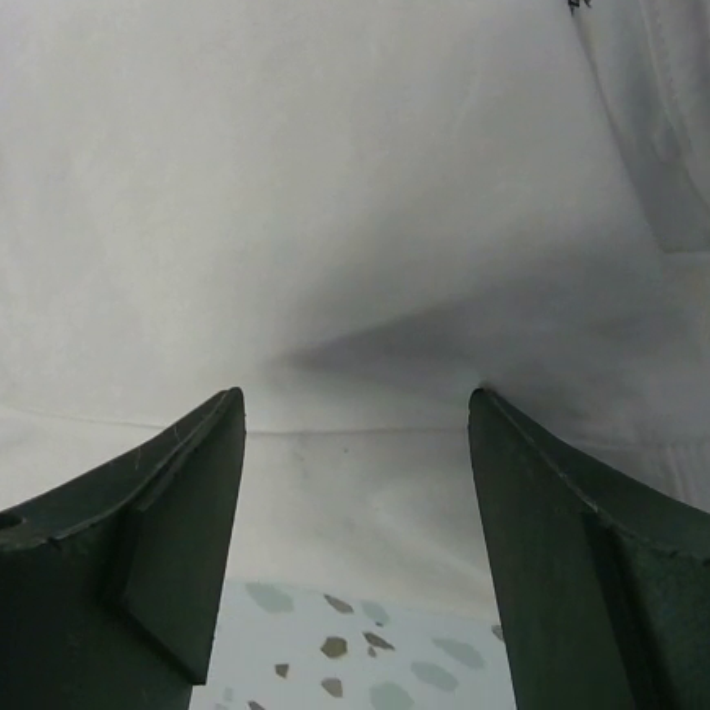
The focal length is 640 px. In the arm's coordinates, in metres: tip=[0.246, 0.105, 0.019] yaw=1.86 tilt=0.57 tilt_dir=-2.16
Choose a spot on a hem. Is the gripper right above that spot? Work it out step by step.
Hem: pixel (350, 467)
Where the gripper would land: (378, 376)
Offset right in the picture ~ -0.008 m
Offset up in the picture ~ -0.032 m
Picture right, in the arm's axes = (cos(yaw), sin(yaw)) = (cos(1.86), sin(1.86)) = (-0.285, 0.958)
Picture up, in the arm's axes = (-sin(yaw), cos(yaw)) = (-0.958, -0.285)
Move = offset right * picture right + offset up * picture up = -0.008 * (-0.285, 0.958) + (-0.032) * (-0.958, -0.285) = (0.033, 0.001) m
Goal = tip + move = (0.246, 0.105) + (0.033, 0.001) = (0.279, 0.106) m
Distance to move = sqrt(0.033**2 + 0.001**2) = 0.033 m
Lined up (within 0.02 m)? 0.033 >= 0.02, so no
